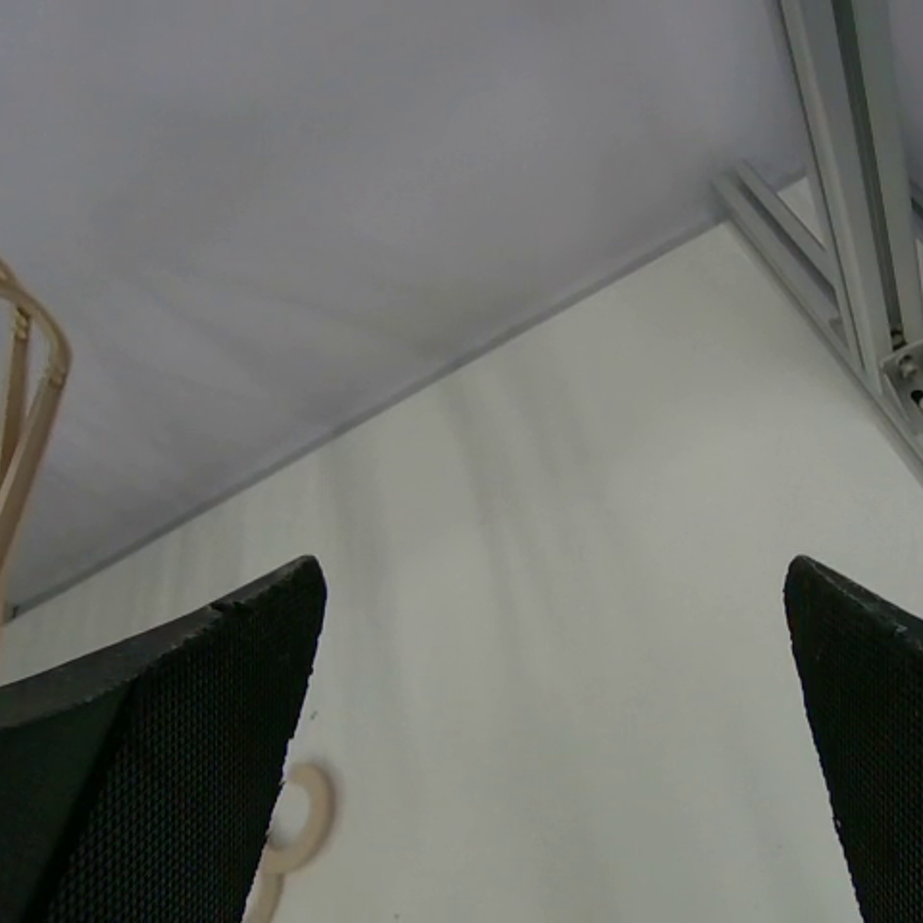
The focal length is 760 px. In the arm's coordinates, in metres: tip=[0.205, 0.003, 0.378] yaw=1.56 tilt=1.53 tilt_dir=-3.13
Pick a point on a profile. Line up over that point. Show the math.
Profile: at (858, 231)
Going straight down, the gripper lands at: (847, 869)
Gap right in the image ~ 0.098 m
Gap up in the image ~ 0.278 m
Image right, in the arm's axes = (cos(yaw), sin(yaw)) = (cos(1.56), sin(1.56)) = (0.011, 1.000)
Image up, in the arm's axes = (-sin(yaw), cos(yaw)) = (-1.000, 0.011)
Move = gap right * image right + gap up * image up = 0.098 * (0.011, 1.000) + 0.278 * (-1.000, 0.011) = (-0.277, 0.101) m
Target = tip + move = (0.205, 0.003) + (-0.277, 0.101) = (-0.072, 0.104) m
Length of the move = sqrt((-0.277)**2 + 0.101**2) = 0.295 m
Lined up to begin with (within 0.02 m)? 0.295 >= 0.02, so no
